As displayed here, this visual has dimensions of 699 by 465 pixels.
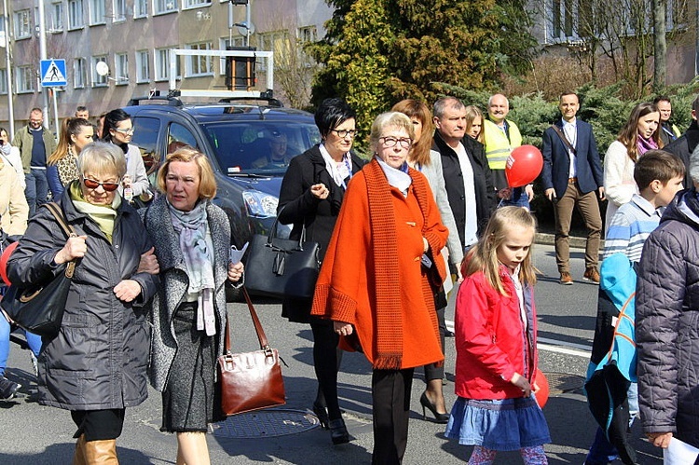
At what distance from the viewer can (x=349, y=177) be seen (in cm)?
640

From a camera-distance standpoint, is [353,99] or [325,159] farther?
[353,99]

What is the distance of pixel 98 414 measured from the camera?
477 centimetres

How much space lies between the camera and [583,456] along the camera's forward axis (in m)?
5.92

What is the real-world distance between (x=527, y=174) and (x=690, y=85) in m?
7.51

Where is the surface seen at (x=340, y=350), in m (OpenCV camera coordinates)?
(-0.06, 0.74, 6.62)

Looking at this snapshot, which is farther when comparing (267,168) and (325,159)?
(267,168)

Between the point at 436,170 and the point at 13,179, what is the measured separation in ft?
11.2

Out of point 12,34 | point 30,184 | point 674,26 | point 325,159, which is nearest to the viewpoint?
point 325,159

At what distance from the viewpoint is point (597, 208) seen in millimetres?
12336

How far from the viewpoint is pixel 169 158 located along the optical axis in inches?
199

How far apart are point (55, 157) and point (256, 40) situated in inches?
1250

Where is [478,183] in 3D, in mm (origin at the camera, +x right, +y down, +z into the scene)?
(930, -356, 7637)

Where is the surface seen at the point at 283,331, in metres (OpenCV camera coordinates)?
(-0.60, 0.90, 9.70)

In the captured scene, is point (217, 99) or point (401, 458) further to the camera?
point (217, 99)

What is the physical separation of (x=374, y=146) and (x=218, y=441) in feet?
7.13

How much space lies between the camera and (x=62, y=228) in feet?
15.4

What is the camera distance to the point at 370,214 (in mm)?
5168

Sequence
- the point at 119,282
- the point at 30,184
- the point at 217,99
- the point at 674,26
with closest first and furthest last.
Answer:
the point at 119,282 → the point at 217,99 → the point at 30,184 → the point at 674,26

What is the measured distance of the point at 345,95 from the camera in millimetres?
26453

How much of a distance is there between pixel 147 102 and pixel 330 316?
10296 millimetres

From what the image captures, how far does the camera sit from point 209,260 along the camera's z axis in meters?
5.04

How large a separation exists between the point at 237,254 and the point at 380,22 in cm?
2129
